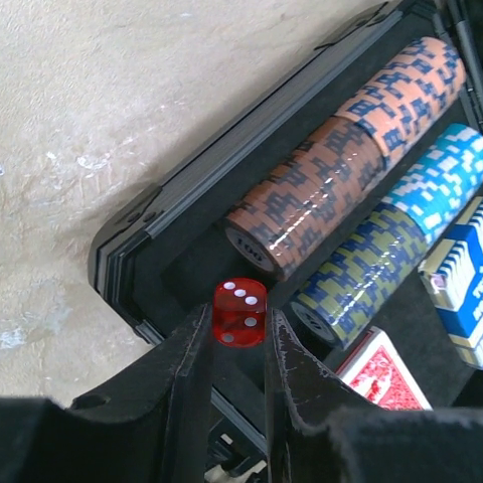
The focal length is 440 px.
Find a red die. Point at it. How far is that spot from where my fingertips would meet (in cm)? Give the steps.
Where the fingertips would meet: pixel (240, 315), depth ≈ 14.8 cm
Red die: pixel (239, 312), depth ≈ 14.3 cm
Forward = object depth − fingertip depth = 14.3 − 14.8 = -0.5 cm
Right of the fingertips ≈ 0.0 cm
Down from the fingertips ≈ -0.2 cm
Straight-line distance = √(forward² + right² + down²) = √((-0.5)² + 0.0² + (-0.2)²) = 0.5 cm
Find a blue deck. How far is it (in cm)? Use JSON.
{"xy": [475, 281], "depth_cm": 25.6}
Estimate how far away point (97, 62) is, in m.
0.185
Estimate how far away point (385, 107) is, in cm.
19.0
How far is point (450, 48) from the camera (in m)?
0.206
